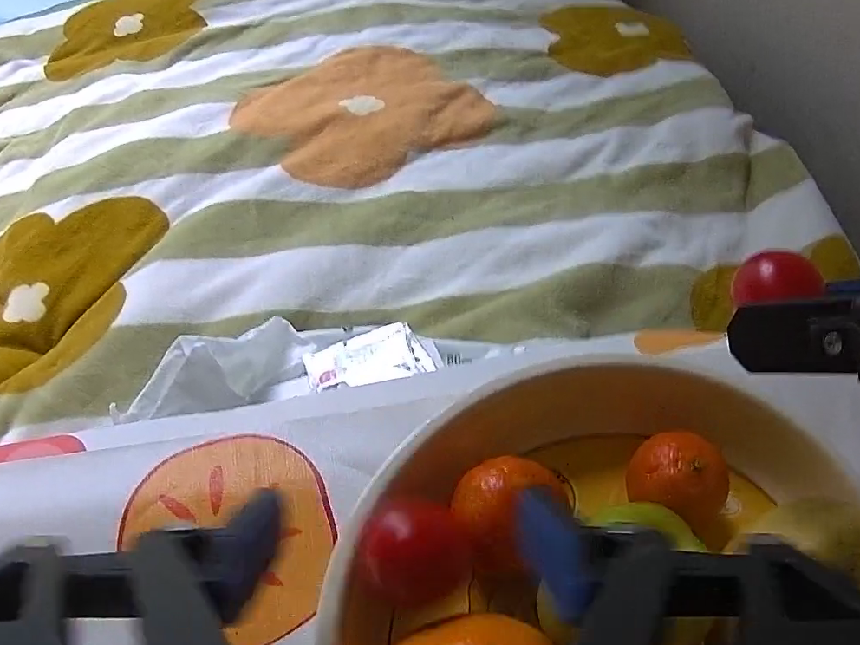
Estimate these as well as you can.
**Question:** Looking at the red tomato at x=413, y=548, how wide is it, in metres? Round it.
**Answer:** 0.03 m

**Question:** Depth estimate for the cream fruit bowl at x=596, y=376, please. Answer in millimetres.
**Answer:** 219 mm

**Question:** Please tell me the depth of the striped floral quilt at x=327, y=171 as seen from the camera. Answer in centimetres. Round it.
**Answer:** 62 cm

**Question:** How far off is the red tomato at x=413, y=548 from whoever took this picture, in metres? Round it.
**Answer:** 0.18 m

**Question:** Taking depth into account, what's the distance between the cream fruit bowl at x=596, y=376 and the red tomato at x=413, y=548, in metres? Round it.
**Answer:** 0.09 m

